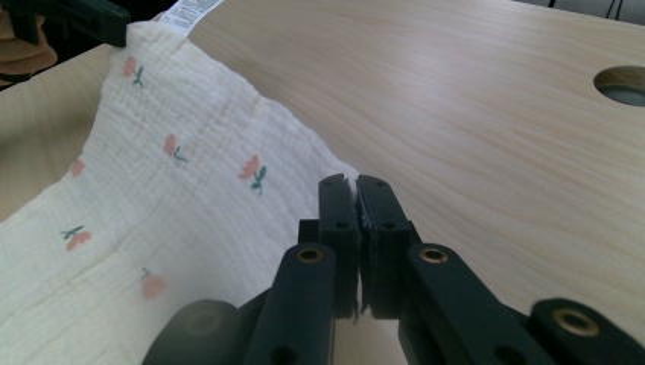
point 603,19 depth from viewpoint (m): 0.294
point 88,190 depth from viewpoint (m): 0.262
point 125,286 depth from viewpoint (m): 0.201
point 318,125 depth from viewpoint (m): 0.270
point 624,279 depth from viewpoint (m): 0.157
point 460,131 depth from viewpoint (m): 0.238
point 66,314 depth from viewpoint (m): 0.197
